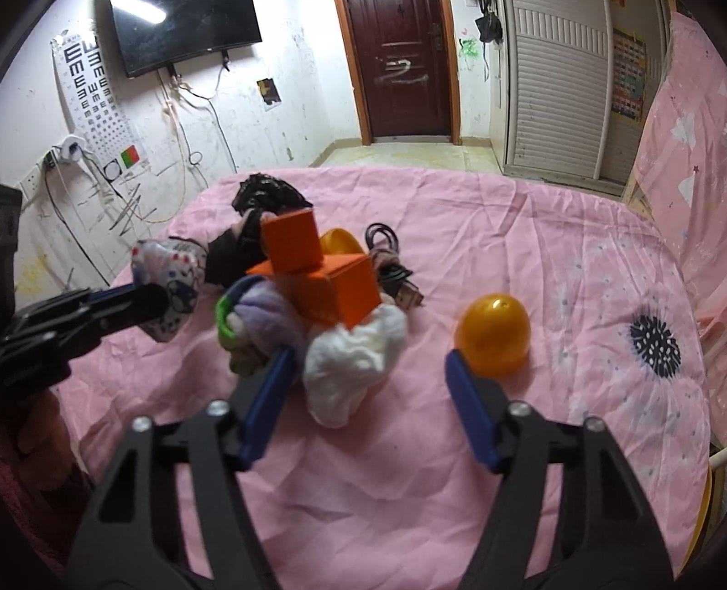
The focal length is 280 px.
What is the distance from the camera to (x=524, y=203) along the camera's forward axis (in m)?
0.20

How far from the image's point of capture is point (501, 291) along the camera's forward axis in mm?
156

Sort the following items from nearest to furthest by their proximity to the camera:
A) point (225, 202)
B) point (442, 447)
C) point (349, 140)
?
point (442, 447) < point (225, 202) < point (349, 140)

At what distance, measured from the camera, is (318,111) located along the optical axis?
2.05 metres

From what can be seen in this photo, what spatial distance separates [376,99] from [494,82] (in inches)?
41.58

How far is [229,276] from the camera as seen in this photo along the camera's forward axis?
18.3cm

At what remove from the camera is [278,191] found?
0.781 feet

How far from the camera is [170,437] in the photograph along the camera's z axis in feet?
0.20

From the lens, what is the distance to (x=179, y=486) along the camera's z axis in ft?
0.33

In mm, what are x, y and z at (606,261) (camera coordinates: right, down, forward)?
(181, -24, 150)

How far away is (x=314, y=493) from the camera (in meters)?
0.10

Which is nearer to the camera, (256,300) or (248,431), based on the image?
(248,431)

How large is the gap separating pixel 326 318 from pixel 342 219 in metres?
0.14

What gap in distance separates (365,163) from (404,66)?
970 millimetres

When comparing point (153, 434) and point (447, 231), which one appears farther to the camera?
point (447, 231)

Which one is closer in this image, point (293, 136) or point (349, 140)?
point (293, 136)

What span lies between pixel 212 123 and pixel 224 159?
211 millimetres

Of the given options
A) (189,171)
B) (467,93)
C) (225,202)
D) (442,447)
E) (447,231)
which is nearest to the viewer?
(442,447)

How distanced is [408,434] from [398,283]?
0.08 m

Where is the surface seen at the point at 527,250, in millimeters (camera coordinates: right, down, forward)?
(115, -30, 171)

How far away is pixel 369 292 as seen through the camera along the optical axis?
0.12 metres

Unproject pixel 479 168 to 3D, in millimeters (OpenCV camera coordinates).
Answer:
(844, -916, 1778)

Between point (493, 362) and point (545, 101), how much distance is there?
194.4cm
